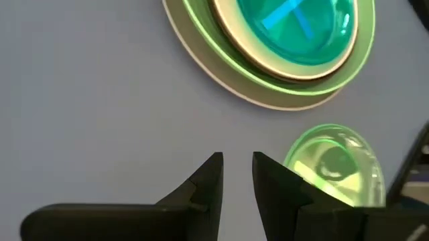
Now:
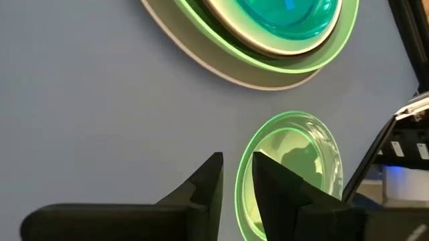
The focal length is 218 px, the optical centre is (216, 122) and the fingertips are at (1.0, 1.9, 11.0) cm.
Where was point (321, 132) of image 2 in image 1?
[354, 141]
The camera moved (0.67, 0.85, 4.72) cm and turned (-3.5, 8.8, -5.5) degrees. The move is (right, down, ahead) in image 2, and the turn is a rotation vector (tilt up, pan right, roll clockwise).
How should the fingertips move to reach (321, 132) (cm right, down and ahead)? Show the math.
Same point in image 1: (354, 141)
Lens distortion: small, but the parallax is too slight for a reliable depth
Depth by eye ≈ 25.3 cm
Right of the camera = (x − centre x) × depth / focal length = (321 − 216) × 25.3 / 218 = 12.2 cm
Down from the camera = (y − centre y) × depth / focal length = (132 − 122) × 25.3 / 218 = 1.2 cm
Offset = (right, down, depth) − fingertips = (12.2, 1.2, 25.3) − (1.0, 1.9, 11.0) = (11.2, -0.7, 14.3) cm
Would the fingertips close on that exact spot? no
